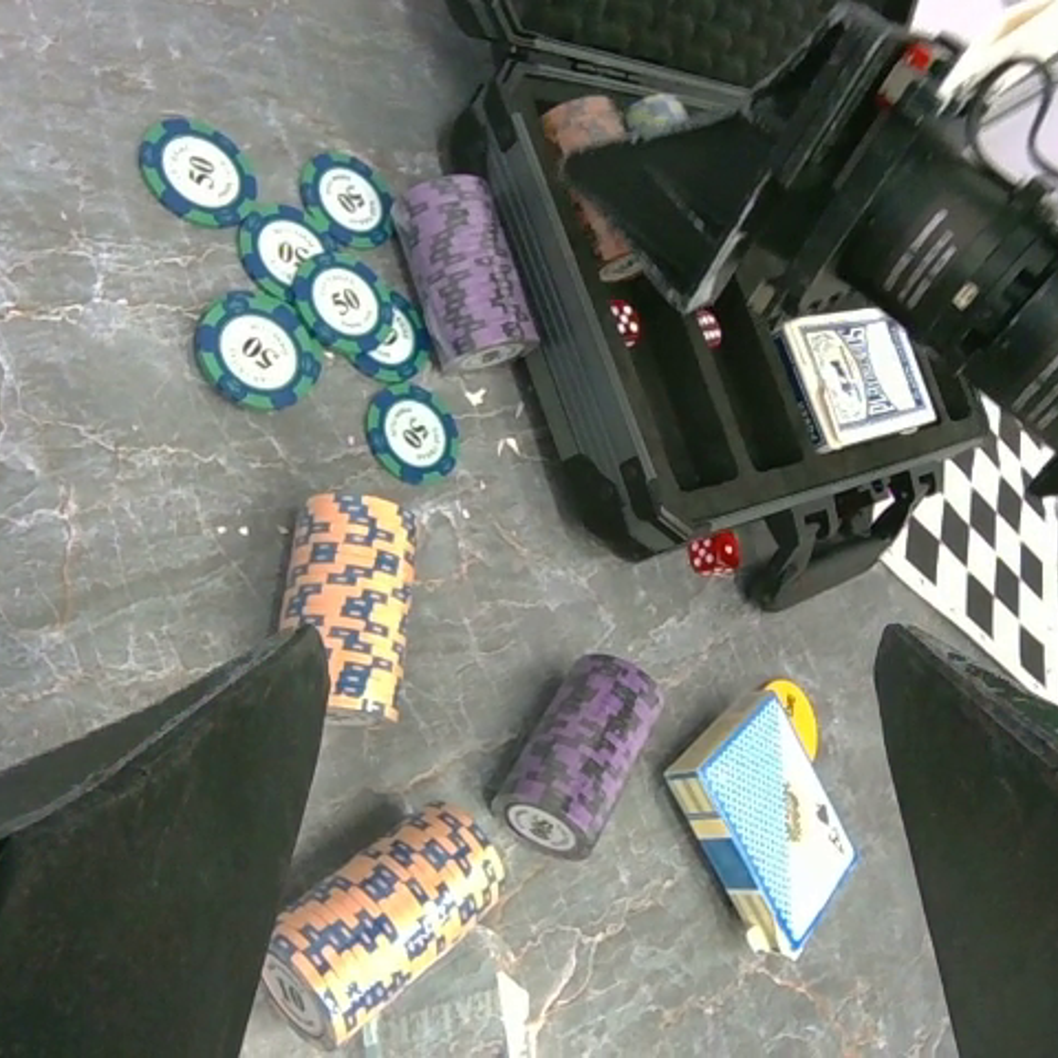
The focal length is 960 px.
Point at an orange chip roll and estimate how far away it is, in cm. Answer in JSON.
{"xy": [386, 915], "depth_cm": 27.0}
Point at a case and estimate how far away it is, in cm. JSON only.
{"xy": [717, 428], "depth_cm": 40.8}
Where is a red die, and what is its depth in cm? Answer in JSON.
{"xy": [627, 318], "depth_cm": 39.5}
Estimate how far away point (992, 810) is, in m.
0.10
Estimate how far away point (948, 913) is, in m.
0.12
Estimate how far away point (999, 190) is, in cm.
29.1
